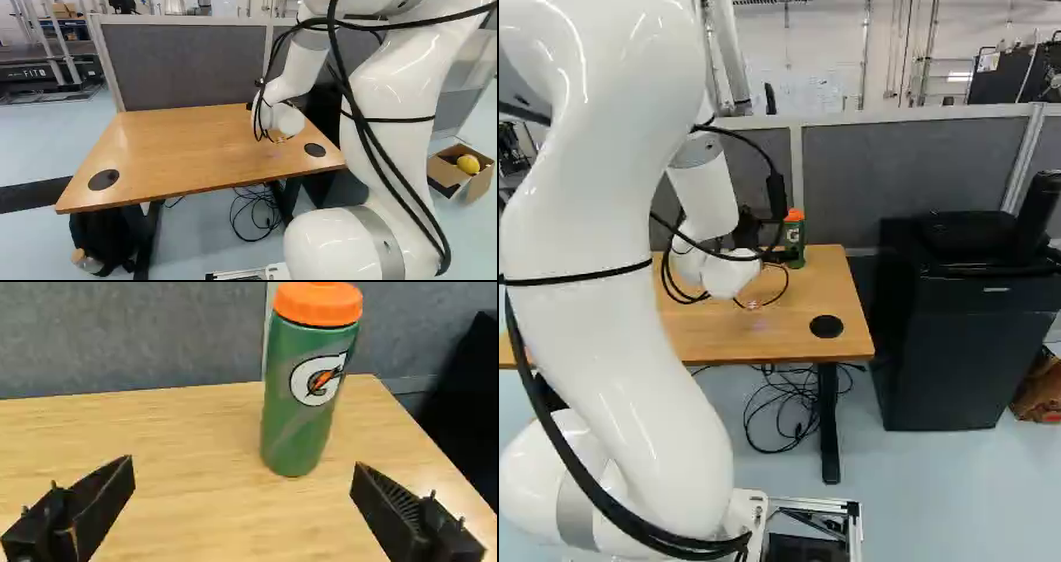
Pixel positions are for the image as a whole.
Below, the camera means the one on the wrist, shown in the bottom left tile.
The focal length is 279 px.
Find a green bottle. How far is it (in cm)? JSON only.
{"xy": [301, 397], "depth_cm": 24.6}
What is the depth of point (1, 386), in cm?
42.9
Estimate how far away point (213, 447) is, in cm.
35.1
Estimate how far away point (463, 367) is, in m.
0.492
